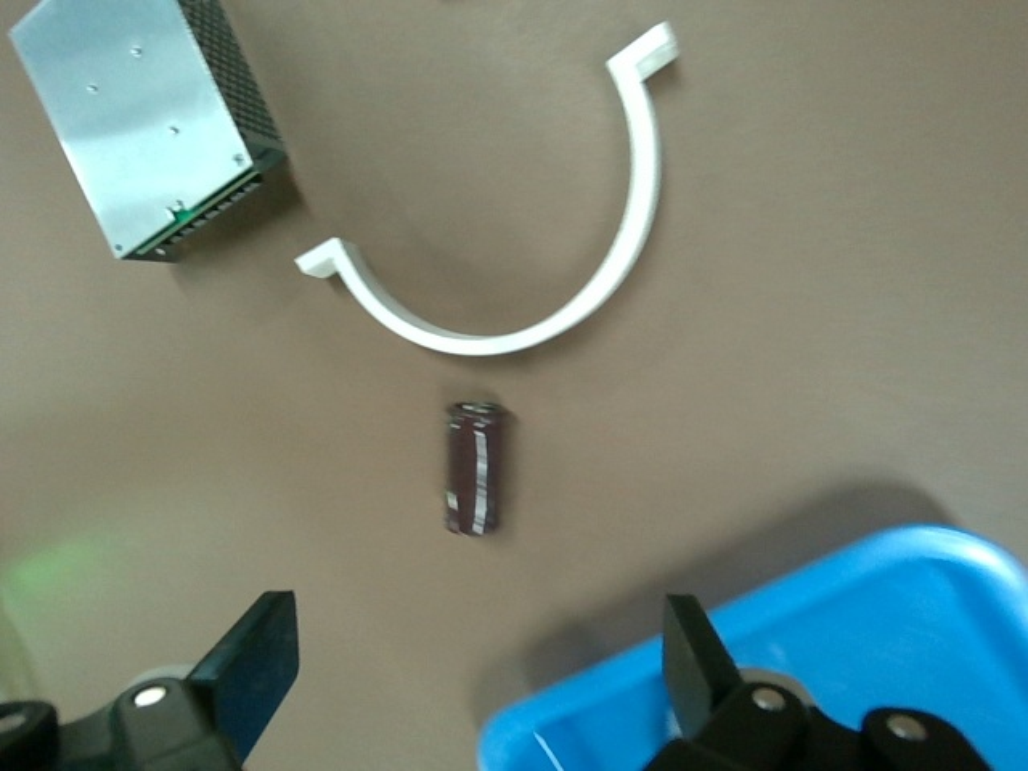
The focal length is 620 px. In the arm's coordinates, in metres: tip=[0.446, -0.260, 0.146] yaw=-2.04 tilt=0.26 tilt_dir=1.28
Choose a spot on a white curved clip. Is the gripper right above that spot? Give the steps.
White curved clip: at (582, 305)
Where the gripper would land: (577, 474)
Gap right in the picture ≈ 0.007 m
Gap up in the picture ≈ 0.084 m
Picture right, in the arm's axes = (cos(yaw), sin(yaw)) = (cos(-2.04), sin(-2.04)) = (-0.452, -0.892)
Picture up, in the arm's axes = (-sin(yaw), cos(yaw)) = (0.892, -0.452)
Move = gap right * picture right + gap up * picture up = 0.007 * (-0.452, -0.892) + 0.084 * (0.892, -0.452) = (0.072, -0.044) m
Goal = tip + move = (0.446, -0.260) + (0.072, -0.044) = (0.518, -0.304) m
Length of the move = sqrt(0.072^2 + (-0.044)^2) = 0.084 m
Lined up (within 0.02 m)? 0.084 >= 0.02, so no
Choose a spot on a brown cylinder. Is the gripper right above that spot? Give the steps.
Brown cylinder: at (477, 468)
Where the gripper would land: (577, 474)
Gap right in the picture ≈ -0.044 m
Gap up in the picture ≈ 0.008 m
Picture right, in the arm's axes = (cos(yaw), sin(yaw)) = (cos(-2.04), sin(-2.04)) = (-0.452, -0.892)
Picture up, in the arm's axes = (-sin(yaw), cos(yaw)) = (0.892, -0.452)
Move = gap right * picture right + gap up * picture up = -0.044 * (-0.452, -0.892) + 0.008 * (0.892, -0.452) = (0.027, 0.036) m
Goal = tip + move = (0.446, -0.260) + (0.027, 0.036) = (0.473, -0.224) m
Length of the move = sqrt(0.027^2 + 0.036^2) = 0.045 m
Lined up (within 0.02 m)? 0.045 >= 0.02, so no
